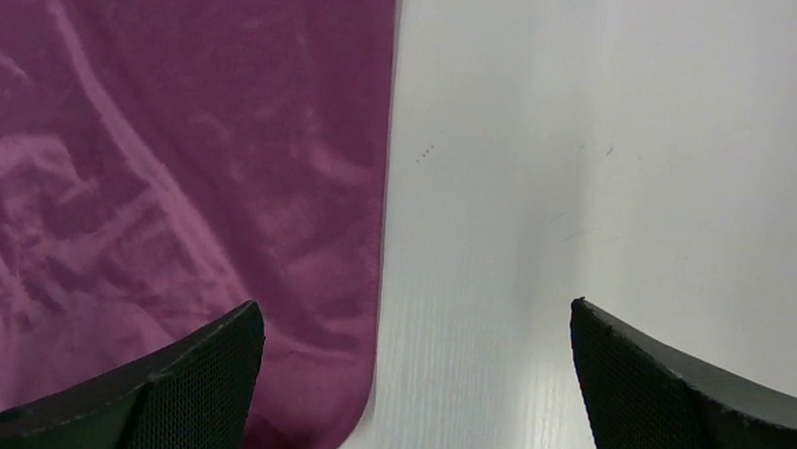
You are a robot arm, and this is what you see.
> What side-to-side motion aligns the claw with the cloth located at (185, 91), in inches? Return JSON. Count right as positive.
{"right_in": -6}
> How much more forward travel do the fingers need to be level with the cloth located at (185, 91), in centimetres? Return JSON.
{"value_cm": 21}
